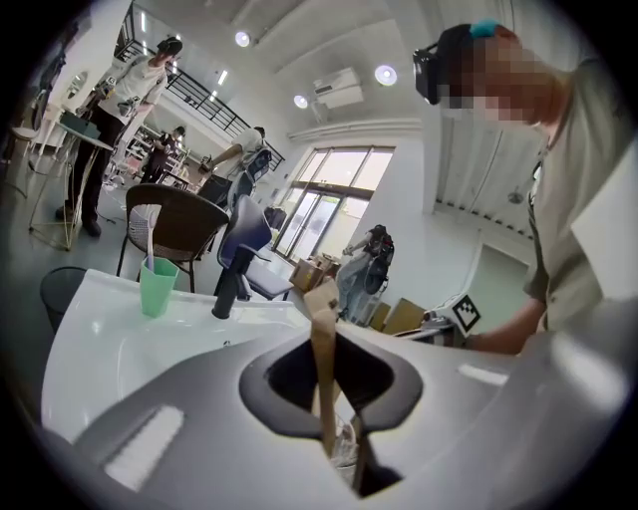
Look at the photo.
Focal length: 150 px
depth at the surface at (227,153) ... 1174 millimetres
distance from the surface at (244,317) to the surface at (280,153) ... 6437 millimetres
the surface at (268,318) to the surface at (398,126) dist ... 4818 millimetres
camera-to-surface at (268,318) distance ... 411 millimetres
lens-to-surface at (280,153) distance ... 5121 millimetres
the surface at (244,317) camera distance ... 353 millimetres
